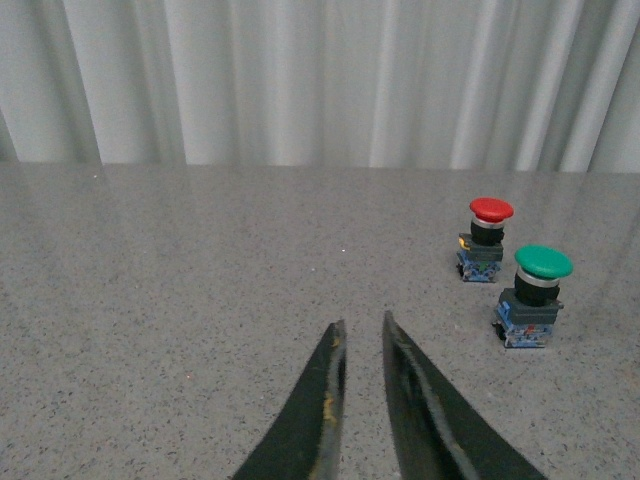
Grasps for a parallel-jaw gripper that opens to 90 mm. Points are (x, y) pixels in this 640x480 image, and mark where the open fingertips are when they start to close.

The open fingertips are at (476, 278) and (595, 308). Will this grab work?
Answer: Yes

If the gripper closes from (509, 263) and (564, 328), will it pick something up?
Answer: Yes

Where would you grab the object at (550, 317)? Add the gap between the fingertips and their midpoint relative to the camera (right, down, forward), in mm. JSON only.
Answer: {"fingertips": [[492, 279], [578, 306]], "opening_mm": 60, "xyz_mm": [161, 35, 299]}

